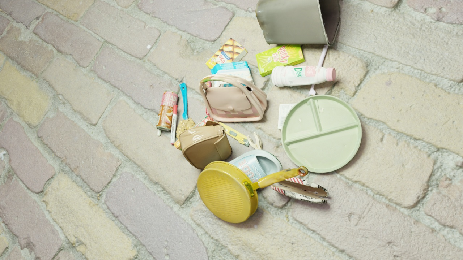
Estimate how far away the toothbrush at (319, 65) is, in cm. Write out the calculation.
Opposite edges: (327, 45), (311, 95)
Real size across the view ~ 17.1 cm
Size in pixels = sqrt((327 - 311)**2 + (95 - 45)**2) = 52 px
Focal length ~ 330 px
Depth = focal length * real size / size in pixels = 330 * 17.1 / 52 = 108.5 cm
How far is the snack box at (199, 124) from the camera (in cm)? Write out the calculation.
Opposite edges: (175, 147), (210, 116)
Real size across the view ~ 15.9 cm
Size in pixels = sqrt((210 - 175)**2 + (147 - 116)**2) = 47 px
Depth = focal length * real size / size in pixels = 330 * 15.9 / 47 = 111.6 cm
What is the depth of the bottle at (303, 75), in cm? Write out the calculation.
Opposite edges: (271, 77), (336, 74)
Real size across the view ~ 20.5 cm
Size in pixels = sqrt((336 - 271)**2 + (77 - 74)**2) = 65 px
Depth = focal length * real size / size in pixels = 330 * 20.5 / 65 = 104.1 cm
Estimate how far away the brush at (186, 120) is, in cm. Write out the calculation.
Opposite edges: (182, 82), (178, 138)
Real size across the view ~ 20.6 cm
Size in pixels = sqrt((182 - 178)**2 + (138 - 82)**2) = 56 px
Depth = focal length * real size / size in pixels = 330 * 20.6 / 56 = 121.4 cm
